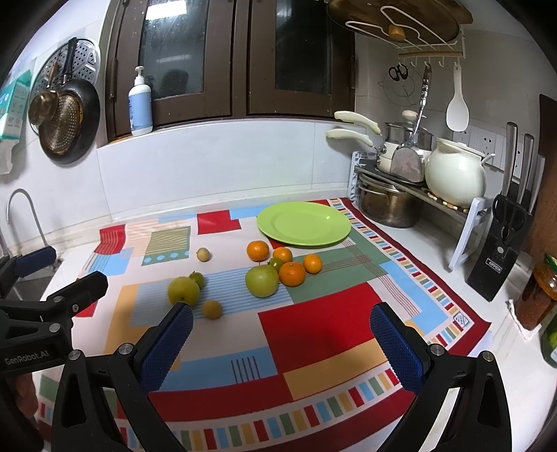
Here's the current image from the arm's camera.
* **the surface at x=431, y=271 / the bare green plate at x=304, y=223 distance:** 31.8 centimeters.
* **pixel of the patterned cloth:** x=313, y=333
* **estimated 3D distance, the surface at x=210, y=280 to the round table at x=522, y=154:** Not found.
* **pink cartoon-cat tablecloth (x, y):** Not visible.
